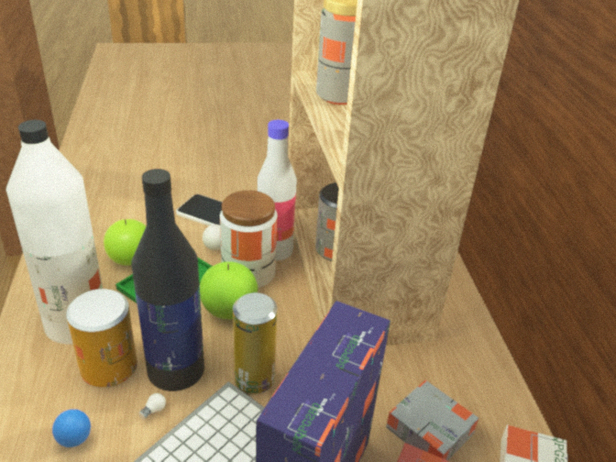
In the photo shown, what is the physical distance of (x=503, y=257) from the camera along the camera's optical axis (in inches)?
56.59

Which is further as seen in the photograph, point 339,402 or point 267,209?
point 267,209

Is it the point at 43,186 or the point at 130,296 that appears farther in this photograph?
the point at 130,296

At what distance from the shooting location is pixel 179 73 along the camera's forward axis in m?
1.624

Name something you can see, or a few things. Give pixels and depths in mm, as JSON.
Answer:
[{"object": "bulb", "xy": [152, 405], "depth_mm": 777}, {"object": "ball", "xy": [213, 237], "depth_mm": 1026}, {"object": "bottle", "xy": [168, 291], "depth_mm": 717}, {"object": "jar", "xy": [249, 233], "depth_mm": 911}]

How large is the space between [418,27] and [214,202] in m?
0.611

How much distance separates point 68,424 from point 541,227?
940mm

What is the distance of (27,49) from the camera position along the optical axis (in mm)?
2010

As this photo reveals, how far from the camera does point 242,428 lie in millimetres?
762

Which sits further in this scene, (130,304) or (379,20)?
(130,304)

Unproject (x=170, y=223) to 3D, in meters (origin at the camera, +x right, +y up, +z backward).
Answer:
(-0.151, 0.008, -0.694)

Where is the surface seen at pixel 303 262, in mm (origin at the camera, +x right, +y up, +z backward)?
(-7, -50, -1016)

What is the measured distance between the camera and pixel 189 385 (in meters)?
0.822

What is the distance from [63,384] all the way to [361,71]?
1.779 ft

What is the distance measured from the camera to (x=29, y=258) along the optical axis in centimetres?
79.1

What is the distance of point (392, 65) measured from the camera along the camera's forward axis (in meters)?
0.648

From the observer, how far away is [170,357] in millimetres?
780

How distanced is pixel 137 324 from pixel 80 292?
0.110m
